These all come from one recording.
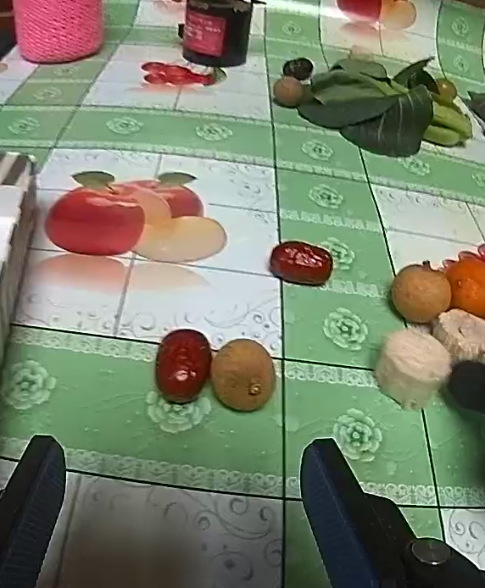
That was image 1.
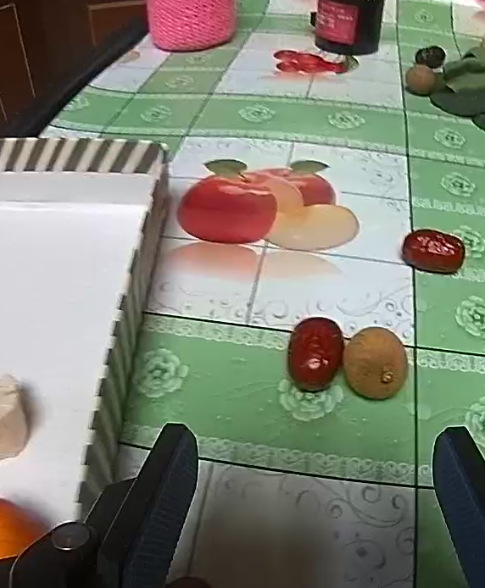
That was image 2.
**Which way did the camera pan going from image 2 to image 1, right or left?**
right

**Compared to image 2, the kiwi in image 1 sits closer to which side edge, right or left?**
left

